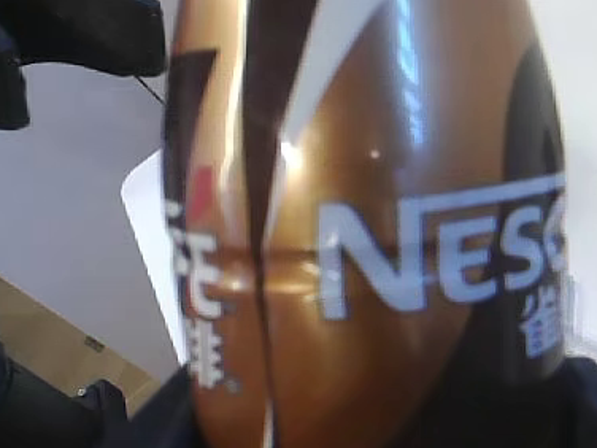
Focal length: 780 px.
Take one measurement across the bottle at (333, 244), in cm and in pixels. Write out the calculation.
Real span ≈ 4.8 cm
Opposite edges: (175, 244), (562, 244)
Span in the image = 562 − 175 = 387 px
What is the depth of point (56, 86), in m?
1.202
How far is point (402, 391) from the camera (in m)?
0.088
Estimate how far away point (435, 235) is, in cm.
8.6
